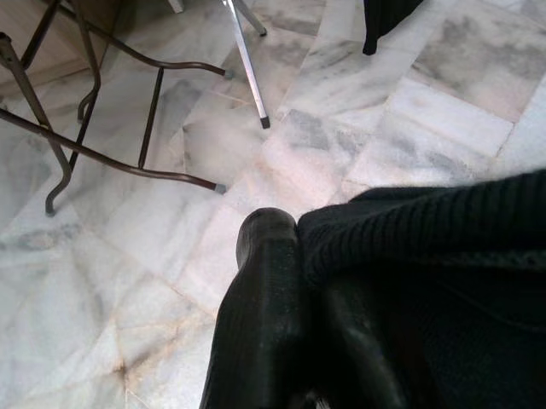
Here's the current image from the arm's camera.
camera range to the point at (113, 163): 89 centimeters.
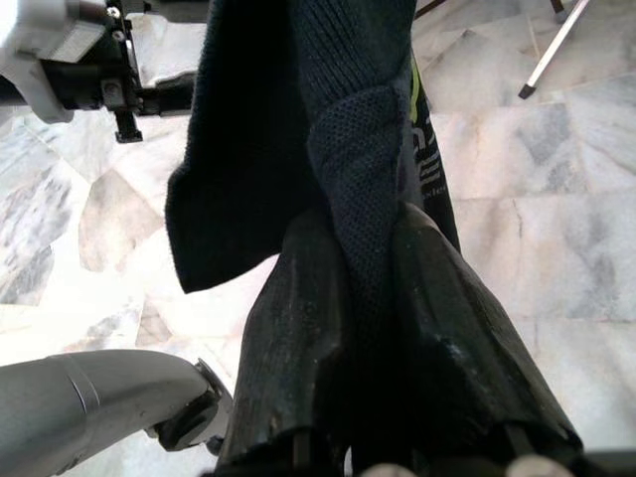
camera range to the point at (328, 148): 7 centimeters.
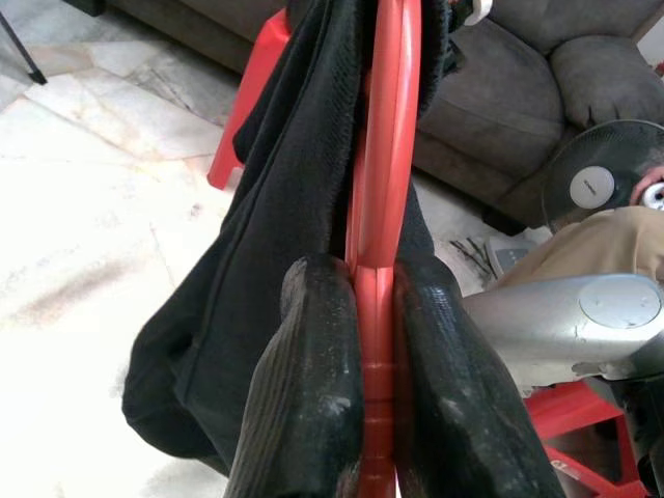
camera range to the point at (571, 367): 32 centimeters.
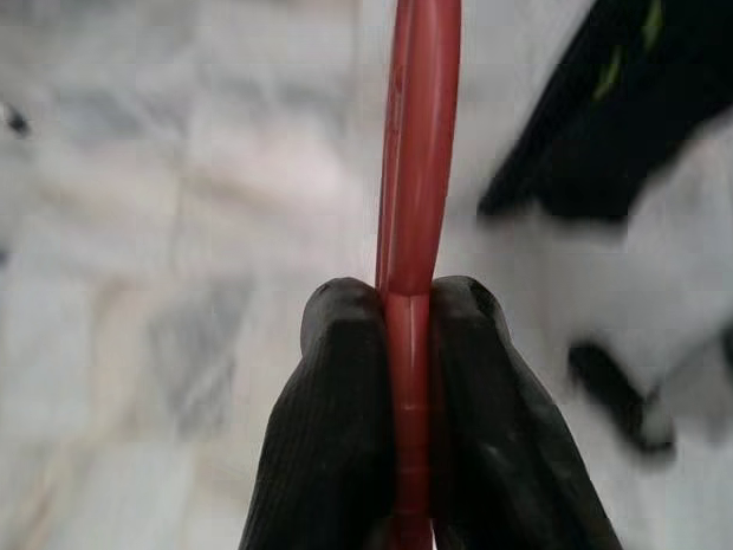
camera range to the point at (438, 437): 7 centimeters.
